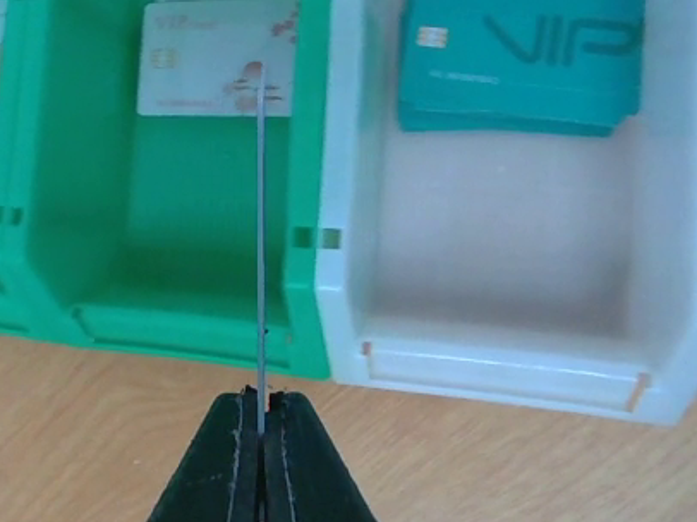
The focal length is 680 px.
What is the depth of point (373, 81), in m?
0.25
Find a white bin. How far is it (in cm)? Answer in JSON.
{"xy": [541, 270], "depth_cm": 27.2}
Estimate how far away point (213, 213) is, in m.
0.32
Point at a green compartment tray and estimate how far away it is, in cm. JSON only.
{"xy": [79, 222], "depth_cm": 28.9}
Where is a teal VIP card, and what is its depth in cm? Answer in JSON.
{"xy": [507, 50], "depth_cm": 26.8}
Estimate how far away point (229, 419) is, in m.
0.08
